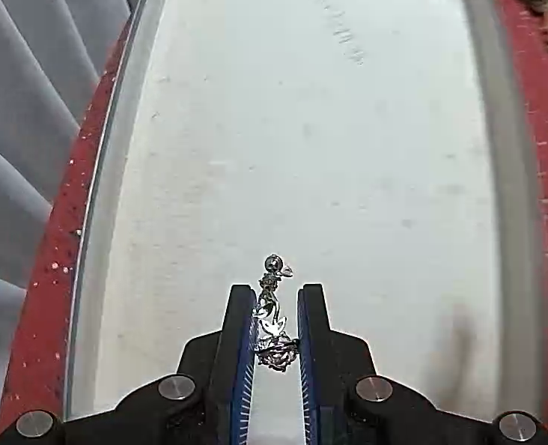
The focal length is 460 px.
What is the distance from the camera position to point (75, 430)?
73 millimetres

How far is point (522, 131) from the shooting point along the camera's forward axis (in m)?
0.22

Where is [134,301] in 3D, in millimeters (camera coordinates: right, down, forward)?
(-65, 38, 208)

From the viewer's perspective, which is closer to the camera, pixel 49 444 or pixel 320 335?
pixel 49 444

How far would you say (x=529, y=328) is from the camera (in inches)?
7.67

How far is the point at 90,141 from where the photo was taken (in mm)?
227

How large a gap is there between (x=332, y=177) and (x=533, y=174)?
10.7 centimetres

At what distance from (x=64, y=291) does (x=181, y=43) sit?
0.494 ft

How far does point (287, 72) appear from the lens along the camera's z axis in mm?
244

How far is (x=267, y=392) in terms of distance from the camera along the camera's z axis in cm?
20.0

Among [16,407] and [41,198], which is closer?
[16,407]

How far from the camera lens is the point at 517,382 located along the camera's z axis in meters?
0.20

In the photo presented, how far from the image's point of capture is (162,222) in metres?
0.22

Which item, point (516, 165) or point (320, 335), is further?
point (516, 165)

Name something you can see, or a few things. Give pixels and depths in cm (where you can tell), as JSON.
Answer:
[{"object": "shallow white tray", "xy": [490, 58], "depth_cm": 24.2}, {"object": "small silver earring", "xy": [273, 312]}]

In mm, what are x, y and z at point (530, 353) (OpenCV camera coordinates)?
(121, 65, 190)

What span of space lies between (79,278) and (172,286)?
4.5 centimetres

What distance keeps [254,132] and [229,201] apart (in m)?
0.04
